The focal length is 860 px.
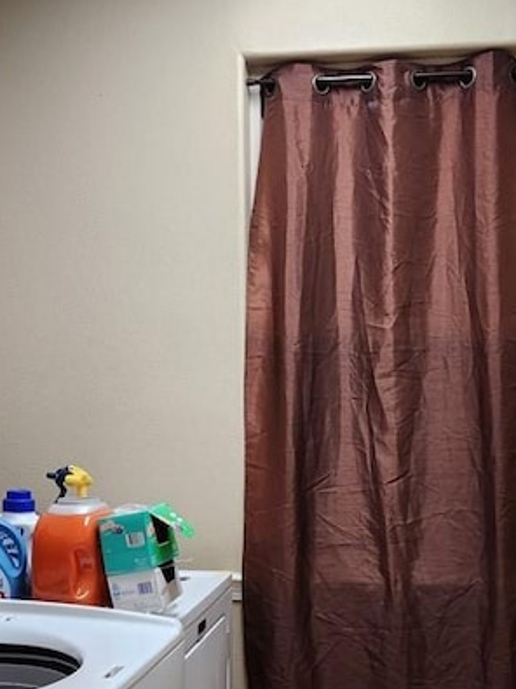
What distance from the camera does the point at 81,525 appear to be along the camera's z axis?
6.29 ft

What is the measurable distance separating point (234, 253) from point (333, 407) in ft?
1.75

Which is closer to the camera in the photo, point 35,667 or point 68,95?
point 35,667

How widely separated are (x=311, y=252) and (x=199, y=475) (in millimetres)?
722

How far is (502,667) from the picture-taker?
2254mm

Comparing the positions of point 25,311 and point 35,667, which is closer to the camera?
point 35,667

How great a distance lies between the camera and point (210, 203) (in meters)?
2.59

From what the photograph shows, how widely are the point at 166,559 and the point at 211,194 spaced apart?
1121mm

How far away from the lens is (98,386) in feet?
8.53

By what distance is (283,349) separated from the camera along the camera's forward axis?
8.12ft

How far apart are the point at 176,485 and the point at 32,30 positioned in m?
1.38

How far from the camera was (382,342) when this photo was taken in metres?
2.43

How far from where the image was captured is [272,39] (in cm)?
259

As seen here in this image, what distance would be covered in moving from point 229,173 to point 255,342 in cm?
49

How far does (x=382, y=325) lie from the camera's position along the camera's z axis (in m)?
2.43

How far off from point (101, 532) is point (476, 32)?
5.52 ft

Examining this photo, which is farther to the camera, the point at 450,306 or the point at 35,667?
the point at 450,306

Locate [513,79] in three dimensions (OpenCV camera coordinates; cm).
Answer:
(70, -71, 246)

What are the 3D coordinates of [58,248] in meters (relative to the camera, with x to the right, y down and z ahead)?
(-0.59, -0.27, 2.65)

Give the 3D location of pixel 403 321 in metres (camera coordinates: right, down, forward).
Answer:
(0.41, -0.06, 2.43)

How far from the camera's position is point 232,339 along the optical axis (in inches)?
100
